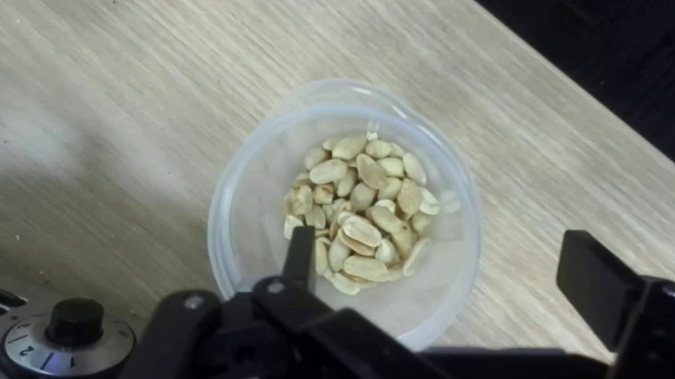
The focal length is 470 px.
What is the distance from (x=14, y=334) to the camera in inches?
7.78

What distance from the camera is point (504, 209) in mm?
210

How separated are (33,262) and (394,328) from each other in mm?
205

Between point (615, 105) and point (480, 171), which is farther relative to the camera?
point (615, 105)

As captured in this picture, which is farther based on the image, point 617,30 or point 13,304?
point 617,30

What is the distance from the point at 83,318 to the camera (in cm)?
20.1

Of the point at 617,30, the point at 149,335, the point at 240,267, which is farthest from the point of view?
the point at 617,30

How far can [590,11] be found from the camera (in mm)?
873

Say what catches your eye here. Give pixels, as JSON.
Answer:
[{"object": "small clear bowl", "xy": [252, 206]}]

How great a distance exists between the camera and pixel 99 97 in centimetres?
23.5

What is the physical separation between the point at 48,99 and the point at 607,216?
0.272 meters

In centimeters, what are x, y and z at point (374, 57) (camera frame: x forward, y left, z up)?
(20.7, -1.6, 5.9)

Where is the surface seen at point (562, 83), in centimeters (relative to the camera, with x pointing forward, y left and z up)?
(19.3, -9.4, 4.5)

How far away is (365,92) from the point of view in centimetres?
21.0

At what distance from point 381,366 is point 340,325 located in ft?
0.047

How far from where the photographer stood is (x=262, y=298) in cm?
11.2

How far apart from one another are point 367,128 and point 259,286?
0.099m

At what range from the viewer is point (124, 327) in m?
0.220
